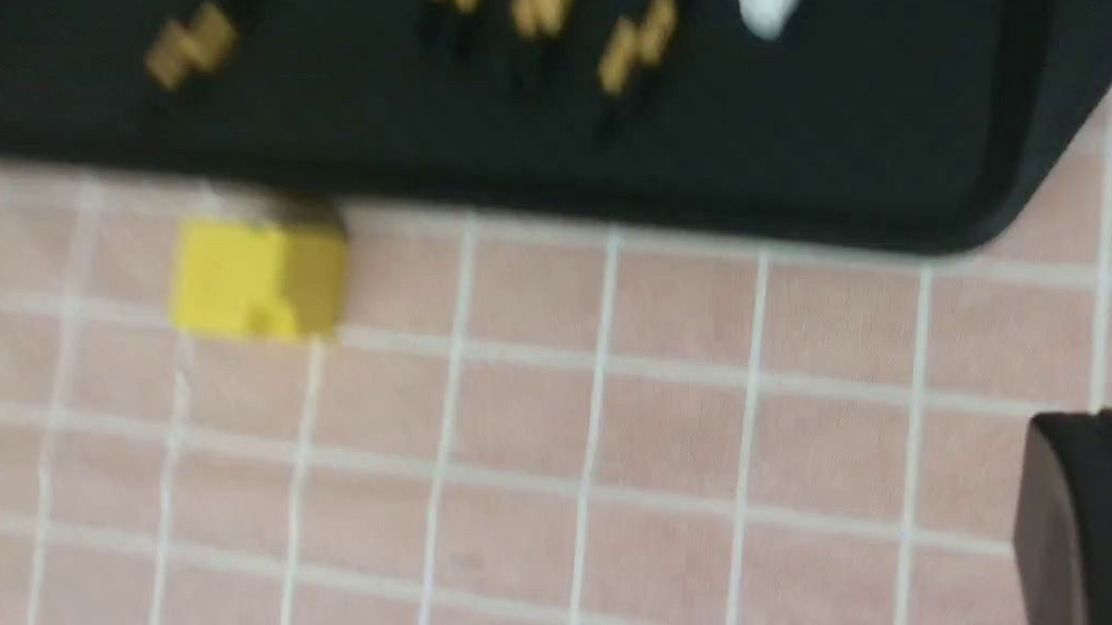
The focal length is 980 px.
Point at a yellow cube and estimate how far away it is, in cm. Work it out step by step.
Position in the image: (258, 278)
Opposite edges: (256, 338), (262, 224)
Size in pixels = √((262 − 256)² + (338 − 224)²) = 114 px
Real size ≈ 3.5 cm
Distance from the camera = focal length × real size / size in pixels = 980 × 3.5 / 114 = 30.1 cm
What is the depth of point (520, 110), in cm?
32.1
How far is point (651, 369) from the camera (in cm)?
30.6
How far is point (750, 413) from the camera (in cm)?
29.8
